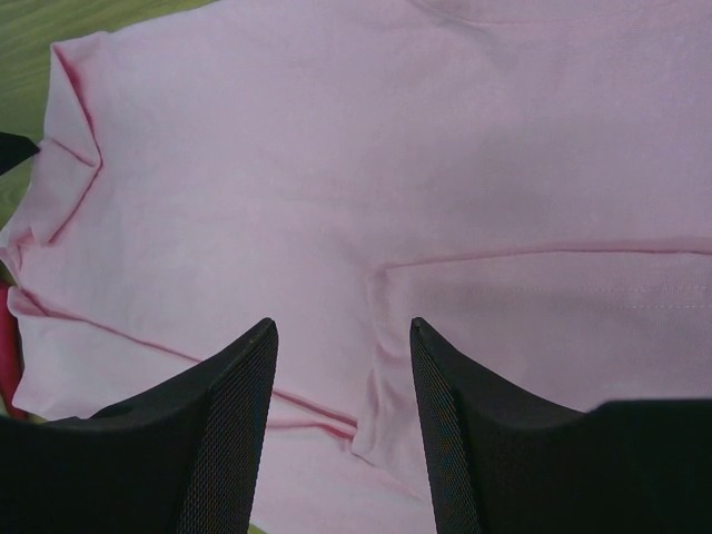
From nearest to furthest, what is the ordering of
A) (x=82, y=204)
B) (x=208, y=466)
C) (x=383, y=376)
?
(x=208, y=466) → (x=383, y=376) → (x=82, y=204)

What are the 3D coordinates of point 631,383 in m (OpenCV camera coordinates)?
(0.111, 0.047, 0.176)

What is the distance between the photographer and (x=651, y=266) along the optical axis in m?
0.17

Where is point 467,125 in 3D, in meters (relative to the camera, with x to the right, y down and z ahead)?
(0.048, -0.063, 0.190)

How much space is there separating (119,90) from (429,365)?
308mm

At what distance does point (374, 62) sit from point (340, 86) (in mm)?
21

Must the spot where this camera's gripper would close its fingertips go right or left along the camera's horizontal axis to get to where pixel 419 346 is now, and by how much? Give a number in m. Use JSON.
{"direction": "right", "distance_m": 0.024}

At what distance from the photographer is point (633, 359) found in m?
0.17

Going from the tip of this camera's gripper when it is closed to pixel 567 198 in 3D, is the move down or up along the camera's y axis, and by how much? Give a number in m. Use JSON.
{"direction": "up", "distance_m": 0.048}

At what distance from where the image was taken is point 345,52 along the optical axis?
21.3cm

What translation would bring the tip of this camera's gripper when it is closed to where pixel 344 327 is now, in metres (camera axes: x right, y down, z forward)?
(-0.002, 0.013, 0.095)

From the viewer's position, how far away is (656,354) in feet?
0.56

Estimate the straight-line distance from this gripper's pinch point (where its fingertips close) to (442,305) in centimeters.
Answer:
7.8

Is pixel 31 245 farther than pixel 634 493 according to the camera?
Yes

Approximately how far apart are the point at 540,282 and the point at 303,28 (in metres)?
0.17

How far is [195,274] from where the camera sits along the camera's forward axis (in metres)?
0.30

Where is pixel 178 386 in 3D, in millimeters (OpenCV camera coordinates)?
(-37, 24, 90)

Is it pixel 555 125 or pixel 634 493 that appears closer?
pixel 634 493

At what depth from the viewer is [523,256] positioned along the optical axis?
0.619 ft

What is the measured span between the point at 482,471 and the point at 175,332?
0.30 metres

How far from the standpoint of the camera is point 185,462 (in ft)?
0.24

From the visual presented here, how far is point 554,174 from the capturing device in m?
0.18

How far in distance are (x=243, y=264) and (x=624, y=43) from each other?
8.68 inches

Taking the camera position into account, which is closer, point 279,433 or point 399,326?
point 399,326

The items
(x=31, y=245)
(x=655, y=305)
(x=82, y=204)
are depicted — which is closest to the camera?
(x=655, y=305)

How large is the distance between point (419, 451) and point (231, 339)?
141mm

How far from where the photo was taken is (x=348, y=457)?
261 mm
